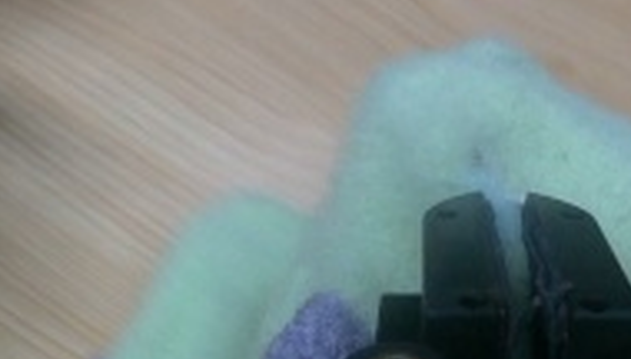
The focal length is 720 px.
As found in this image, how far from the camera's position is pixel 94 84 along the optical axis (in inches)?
12.16

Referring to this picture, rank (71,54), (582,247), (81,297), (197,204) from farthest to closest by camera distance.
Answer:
(71,54), (197,204), (81,297), (582,247)

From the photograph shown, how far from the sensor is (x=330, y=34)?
0.320 metres

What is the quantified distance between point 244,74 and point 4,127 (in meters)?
0.092

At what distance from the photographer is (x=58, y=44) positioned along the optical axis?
1.069 feet

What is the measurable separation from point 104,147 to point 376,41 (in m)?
0.119

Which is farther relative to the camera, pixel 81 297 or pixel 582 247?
pixel 81 297

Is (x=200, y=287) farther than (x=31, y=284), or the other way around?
(x=31, y=284)

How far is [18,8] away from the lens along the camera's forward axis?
1.126 feet

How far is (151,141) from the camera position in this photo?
11.32 inches

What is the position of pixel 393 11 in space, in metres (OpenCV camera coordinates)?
(0.036, -0.075, 0.328)

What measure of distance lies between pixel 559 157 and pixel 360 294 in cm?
3.5

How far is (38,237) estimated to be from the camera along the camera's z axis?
26.3cm

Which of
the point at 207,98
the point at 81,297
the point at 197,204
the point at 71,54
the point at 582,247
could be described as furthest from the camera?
the point at 71,54

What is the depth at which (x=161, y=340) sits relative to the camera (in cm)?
21.4

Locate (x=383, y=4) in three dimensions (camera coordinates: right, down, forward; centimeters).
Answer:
(3.2, -7.9, 33.1)

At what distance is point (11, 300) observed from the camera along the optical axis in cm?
24.7

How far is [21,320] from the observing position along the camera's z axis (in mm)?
242

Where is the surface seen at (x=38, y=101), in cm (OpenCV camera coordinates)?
(-10.6, -3.0, 30.5)

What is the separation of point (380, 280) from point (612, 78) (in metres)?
0.228

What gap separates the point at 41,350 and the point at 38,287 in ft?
0.078

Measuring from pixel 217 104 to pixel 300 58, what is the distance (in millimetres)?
41
